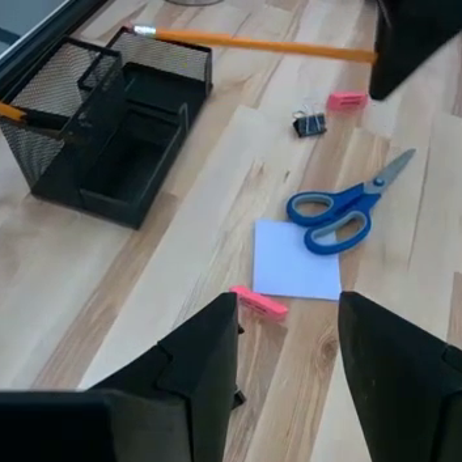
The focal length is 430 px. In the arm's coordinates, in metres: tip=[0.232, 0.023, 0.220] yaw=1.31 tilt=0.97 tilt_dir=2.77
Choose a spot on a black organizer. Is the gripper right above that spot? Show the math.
Black organizer: at (113, 131)
Spot straight below the gripper: (216, 455)
Offset right in the picture ≈ -0.114 m
Offset up in the picture ≈ 0.265 m
Picture right, in the arm's axes = (cos(yaw), sin(yaw)) = (cos(1.31), sin(1.31)) = (0.258, 0.966)
Picture up, in the arm's axes = (-sin(yaw), cos(yaw)) = (-0.966, 0.258)
Move = offset right · picture right + offset up · picture up = -0.114 · (0.258, 0.966) + 0.265 · (-0.966, 0.258) = (-0.285, -0.042) m
New position = tip + move = (0.232, 0.023) + (-0.285, -0.042) = (-0.053, -0.019) m
Distance to move = √((-0.285)² + (-0.042)²) = 0.288 m
Lined up (within 0.02 m)? 0.288 ≥ 0.02, so no
